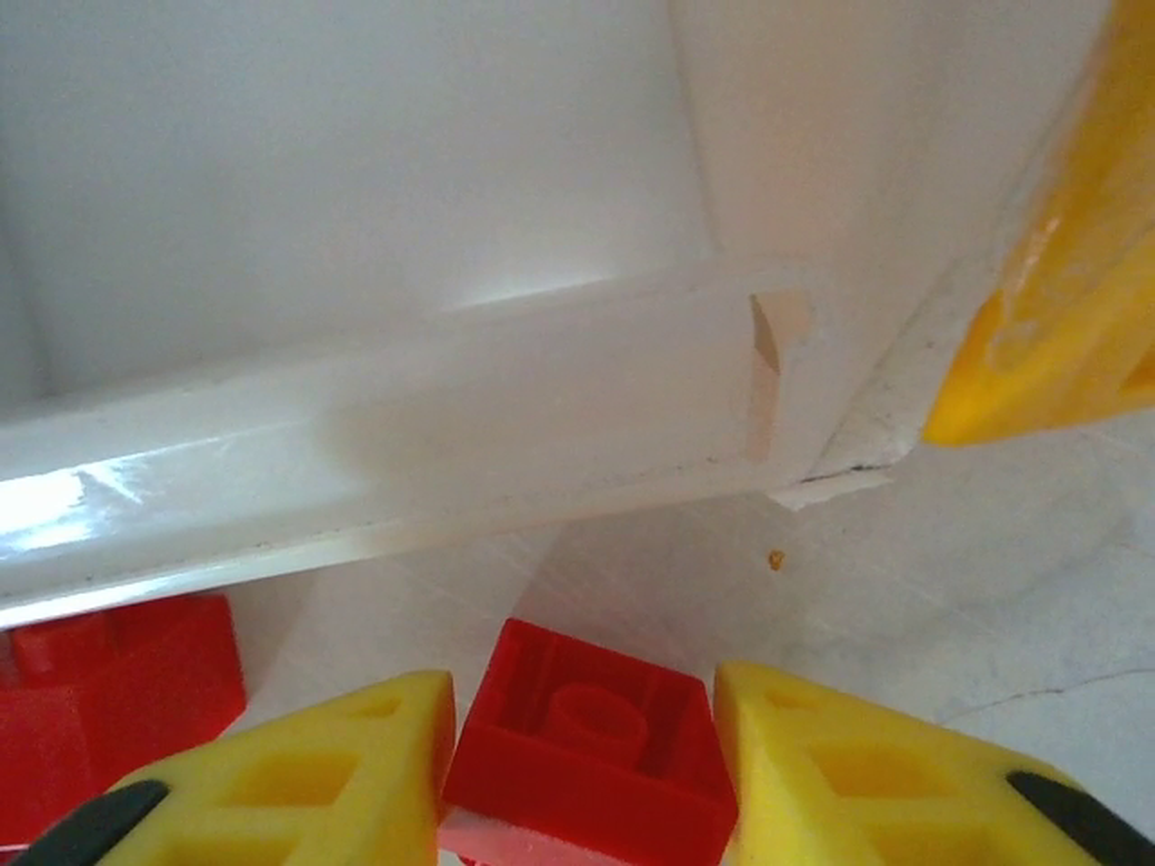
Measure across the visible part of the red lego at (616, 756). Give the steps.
True size ~ 3.1 cm
Edge pixels: (469, 708), (733, 794)
Size in pixels = sqrt((733 - 469)**2 + (794 - 708)**2) = 278 px
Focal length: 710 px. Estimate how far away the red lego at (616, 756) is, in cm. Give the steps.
Depth = focal length * true size / size in pixels = 710 * 3.1 / 278 = 7.9 cm
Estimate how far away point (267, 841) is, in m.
0.058
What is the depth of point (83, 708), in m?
0.081
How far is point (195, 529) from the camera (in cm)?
7.2
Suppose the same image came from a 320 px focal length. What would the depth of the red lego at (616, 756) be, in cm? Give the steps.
Depth = focal length * true size / size in pixels = 320 * 3.1 / 278 = 3.6 cm
